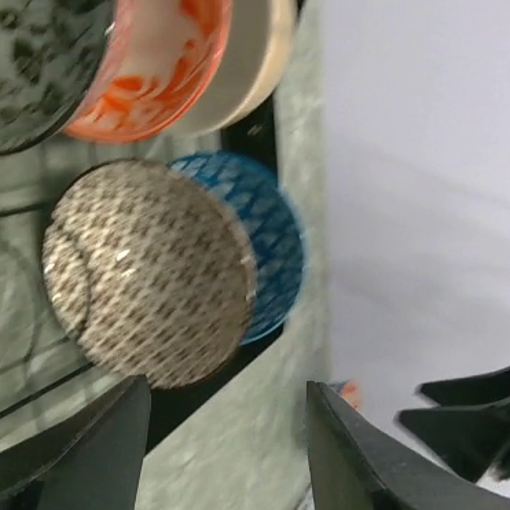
Teleop check — nudging the hand 8 cm forward, would it still be short of the orange bowl at (175, 35)? Return JSON.

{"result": true}

Side of the orange bowl at (175, 35) with respect to the end effector: left or right? Return JSON.

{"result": "left"}

If the gripper moves 34 cm in the direction it points, is it still short of the patterned bowl at (233, 178), or not? Return JSON.

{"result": false}

aim check on the patterned bowl at (233, 178), tolerance 2.8 cm
Return JSON.

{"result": false}

